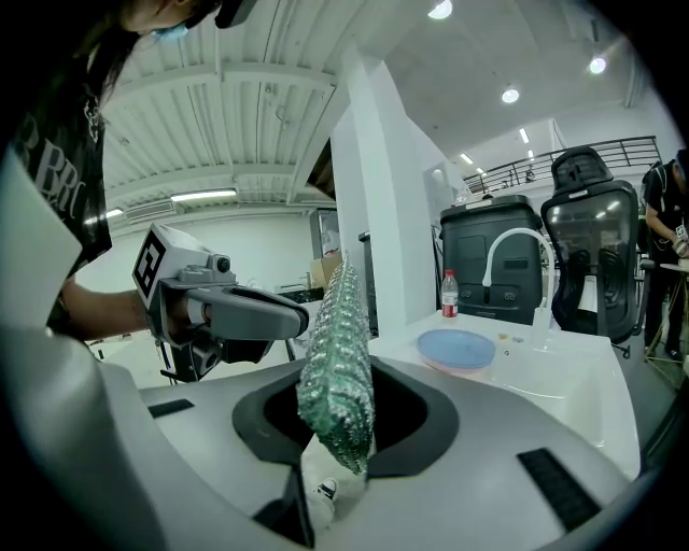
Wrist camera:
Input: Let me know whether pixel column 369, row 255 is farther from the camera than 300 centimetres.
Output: nope
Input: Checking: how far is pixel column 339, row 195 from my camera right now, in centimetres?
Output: 159.9
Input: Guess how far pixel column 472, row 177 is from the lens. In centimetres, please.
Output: 427.1
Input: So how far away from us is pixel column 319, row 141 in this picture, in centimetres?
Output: 175.9
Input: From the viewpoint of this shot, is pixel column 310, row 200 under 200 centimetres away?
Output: nope
